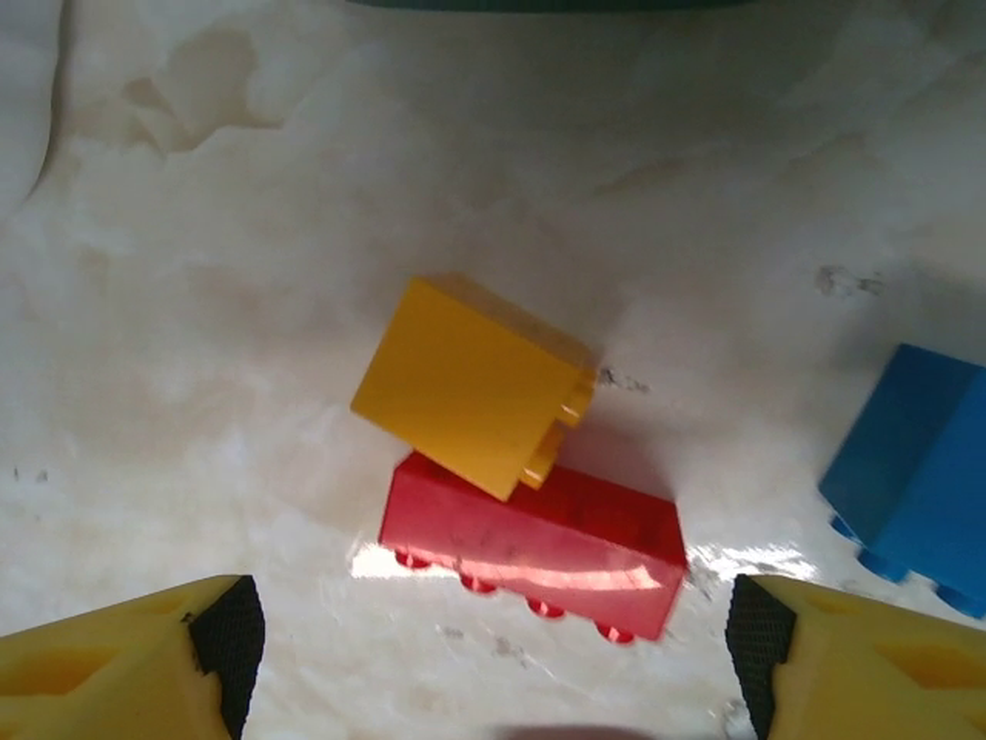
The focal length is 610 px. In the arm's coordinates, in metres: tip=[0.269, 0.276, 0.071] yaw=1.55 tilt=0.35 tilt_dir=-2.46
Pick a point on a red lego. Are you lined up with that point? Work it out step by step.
Red lego: pixel (587, 546)
Going straight down, the gripper lands at: (533, 517)
Gap right in the image ≈ 0.011 m
Gap up in the image ≈ -0.005 m
Image right, in the arm's axes = (cos(yaw), sin(yaw)) = (cos(1.55), sin(1.55)) = (0.021, 1.000)
Image up, in the arm's axes = (-sin(yaw), cos(yaw)) = (-1.000, 0.021)
Move = gap right × image right + gap up × image up = 0.011 × (0.021, 1.000) + (-0.005) × (-1.000, 0.021) = (0.005, 0.011) m
Target = tip + move = (0.269, 0.276) + (0.005, 0.011) = (0.274, 0.287) m
Distance to move = √(0.005² + 0.011²) = 0.012 m
Lined up (within 0.02 m)? 0.012 < 0.02, so yes
